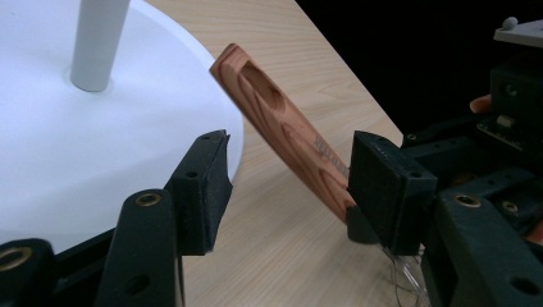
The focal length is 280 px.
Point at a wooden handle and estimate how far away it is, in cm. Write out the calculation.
Pixel: (296, 142)
Edges: (271, 147), (305, 118)
Apparent size = √((305 − 271)² + (147 − 118)²) = 45 px
Real size ≈ 2.0 cm
Depth = focal length × real size ÷ apparent size = 280 × 2.0 ÷ 45 = 12.4 cm
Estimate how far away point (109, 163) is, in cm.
14.4
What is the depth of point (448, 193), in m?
0.072
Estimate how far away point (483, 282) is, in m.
0.049
